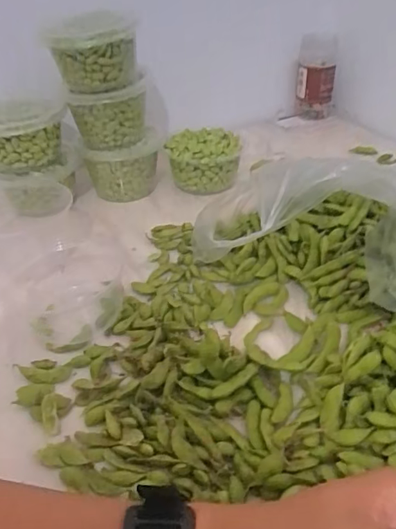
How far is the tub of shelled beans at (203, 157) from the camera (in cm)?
67.1
